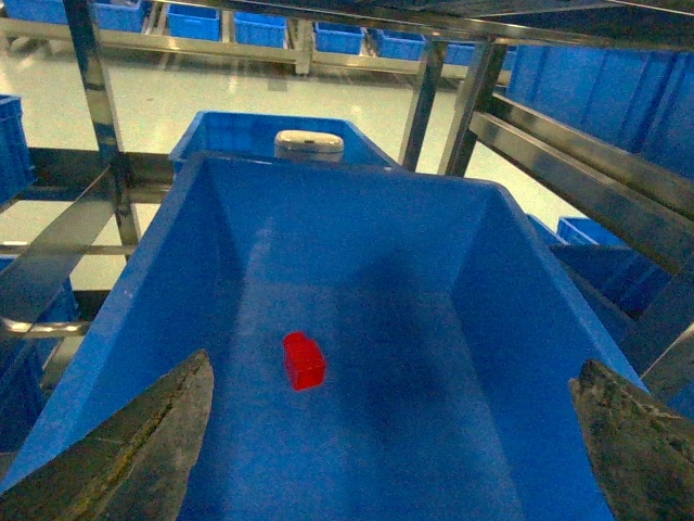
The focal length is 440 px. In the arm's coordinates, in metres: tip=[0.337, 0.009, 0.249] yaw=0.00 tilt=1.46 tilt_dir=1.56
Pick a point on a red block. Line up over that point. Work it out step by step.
Red block: at (305, 361)
Going straight down, the gripper lands: below the picture
Error right in the picture ≈ -0.030 m
Error up in the picture ≈ 0.233 m
Picture right, in the arm's axes = (cos(yaw), sin(yaw)) = (cos(0.00), sin(0.00)) = (1.000, 0.000)
Picture up, in the arm's axes = (-sin(yaw), cos(yaw)) = (0.000, 1.000)
Move = error right × picture right + error up × picture up = -0.030 × (1.000, 0.000) + 0.233 × (0.000, 1.000) = (-0.030, 0.233) m
Goal = tip + move = (0.337, 0.009) + (-0.030, 0.233) = (0.307, 0.242) m
Length of the move = √((-0.030)² + 0.233²) = 0.235 m
Lined up before the move (within 0.02 m)? 0.235 ≥ 0.02, so no
